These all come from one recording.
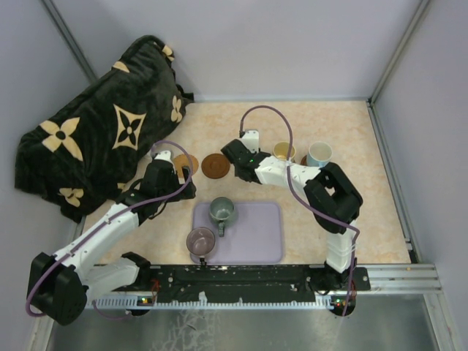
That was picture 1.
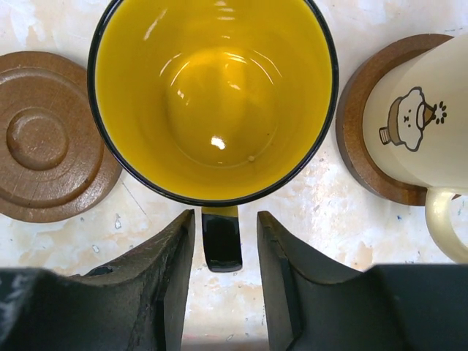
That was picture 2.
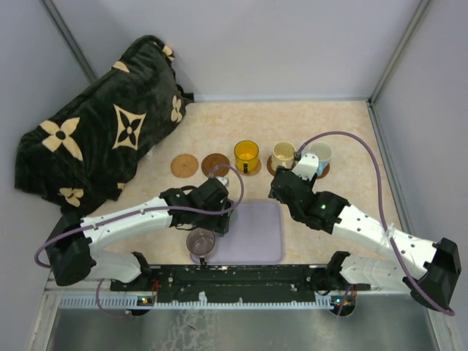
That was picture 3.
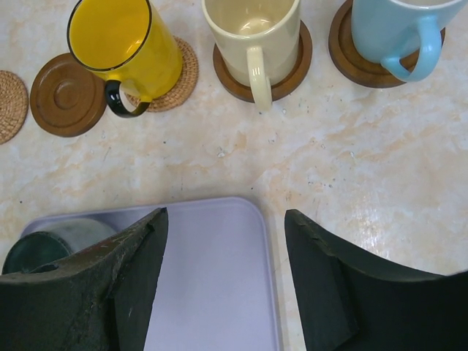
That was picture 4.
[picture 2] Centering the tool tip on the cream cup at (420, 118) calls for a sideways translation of 8.8 cm to the right.
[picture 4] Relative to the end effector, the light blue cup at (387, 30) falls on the right.
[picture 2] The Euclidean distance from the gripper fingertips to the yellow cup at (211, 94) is 7.4 cm.
